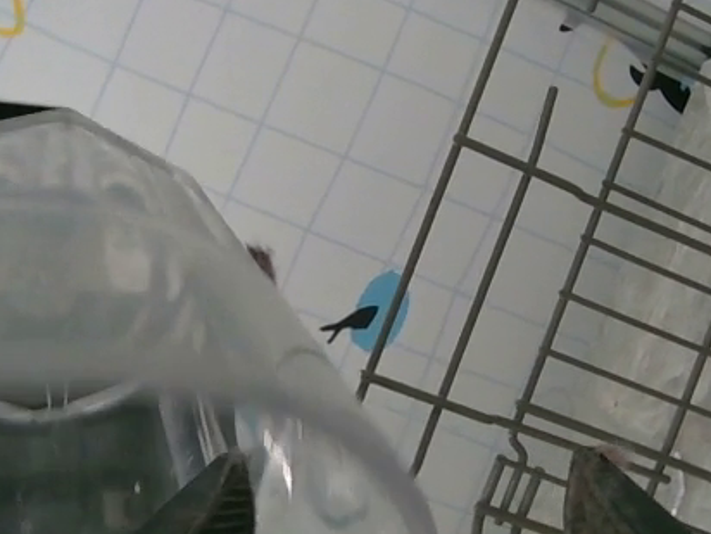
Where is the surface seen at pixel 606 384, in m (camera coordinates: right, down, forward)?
(0.217, 0.101, 0.577)

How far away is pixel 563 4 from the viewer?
0.663 m

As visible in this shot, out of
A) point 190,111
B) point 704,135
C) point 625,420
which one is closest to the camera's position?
point 625,420

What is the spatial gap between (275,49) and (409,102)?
0.465ft

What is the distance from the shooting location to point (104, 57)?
0.646 meters

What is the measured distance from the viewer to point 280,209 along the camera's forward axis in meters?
0.668

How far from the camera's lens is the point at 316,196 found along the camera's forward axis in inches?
26.35

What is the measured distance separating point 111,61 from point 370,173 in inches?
10.58

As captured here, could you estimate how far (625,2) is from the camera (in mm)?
645

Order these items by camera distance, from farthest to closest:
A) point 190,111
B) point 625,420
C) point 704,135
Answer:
1. point 190,111
2. point 704,135
3. point 625,420

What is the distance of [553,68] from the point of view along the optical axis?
2.220ft

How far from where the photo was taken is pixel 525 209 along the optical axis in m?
0.685

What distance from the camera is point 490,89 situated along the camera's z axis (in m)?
0.673

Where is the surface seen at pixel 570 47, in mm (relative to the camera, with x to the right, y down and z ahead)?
(222, -226, 676)

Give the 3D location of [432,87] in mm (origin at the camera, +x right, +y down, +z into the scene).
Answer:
(77, -180, 669)

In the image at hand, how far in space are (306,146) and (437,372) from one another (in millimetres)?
262

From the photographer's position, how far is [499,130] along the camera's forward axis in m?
0.677

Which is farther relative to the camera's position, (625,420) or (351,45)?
(351,45)

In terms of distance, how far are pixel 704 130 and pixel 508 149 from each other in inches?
7.29

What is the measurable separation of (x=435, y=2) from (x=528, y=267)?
28.4cm

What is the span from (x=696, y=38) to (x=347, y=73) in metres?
0.353

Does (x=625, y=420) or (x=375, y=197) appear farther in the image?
(x=375, y=197)

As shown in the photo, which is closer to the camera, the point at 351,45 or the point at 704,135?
the point at 704,135
